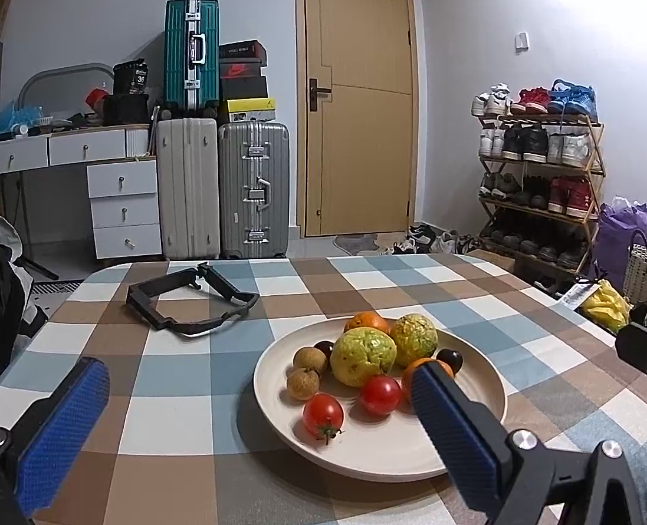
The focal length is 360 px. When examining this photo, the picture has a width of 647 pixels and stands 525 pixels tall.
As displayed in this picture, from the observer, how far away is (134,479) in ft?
0.562

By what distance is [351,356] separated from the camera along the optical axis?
0.267 m

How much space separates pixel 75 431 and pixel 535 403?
331mm

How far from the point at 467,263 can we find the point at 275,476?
0.547m

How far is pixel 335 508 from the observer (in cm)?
17.6

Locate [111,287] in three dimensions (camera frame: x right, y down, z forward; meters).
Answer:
(-0.292, 0.037, 0.442)

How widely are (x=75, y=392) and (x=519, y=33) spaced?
2.359 meters

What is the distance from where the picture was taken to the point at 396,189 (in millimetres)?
2674

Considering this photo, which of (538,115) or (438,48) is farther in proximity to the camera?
(438,48)

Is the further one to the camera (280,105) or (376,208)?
(376,208)

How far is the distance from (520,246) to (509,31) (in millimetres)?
1278

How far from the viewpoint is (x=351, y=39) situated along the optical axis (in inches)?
85.65

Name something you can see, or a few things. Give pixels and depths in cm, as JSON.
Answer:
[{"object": "shoe rack", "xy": [541, 181], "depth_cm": 152.5}, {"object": "cream plate", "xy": [398, 452], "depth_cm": 21.8}]

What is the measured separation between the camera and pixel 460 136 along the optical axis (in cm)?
226.3

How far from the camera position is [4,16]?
3.870ft

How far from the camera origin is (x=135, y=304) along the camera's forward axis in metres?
0.368

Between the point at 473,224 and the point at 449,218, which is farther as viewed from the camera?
the point at 449,218

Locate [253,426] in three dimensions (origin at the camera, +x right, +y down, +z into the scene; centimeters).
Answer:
(-4.6, 11.8, 23.7)
